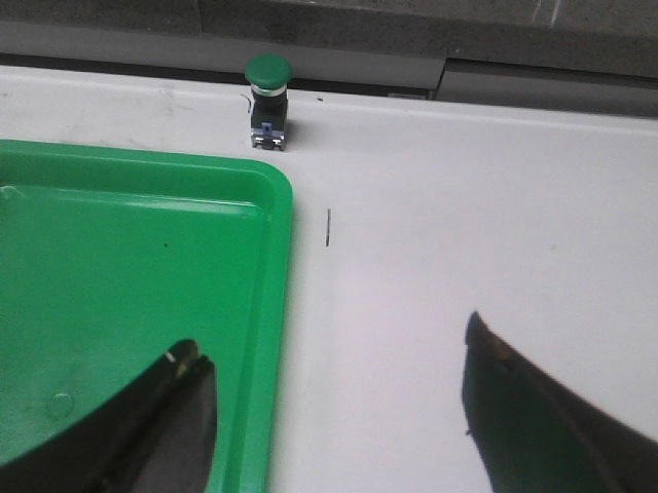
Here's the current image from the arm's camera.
Input: Can you see if the green button at (268, 71) is left of the fingertips?
A. No B. Yes
Output: B
Input: Looking down the gripper's axis, how far ahead of the tips is the green button at (268, 71)?
A. 17.1 centimetres B. 32.4 centimetres C. 9.0 centimetres D. 61.5 centimetres
Output: B
Input: Point the gripper at the green button at (268, 71): going by the camera picture, up or down?
A. down B. up
Output: B
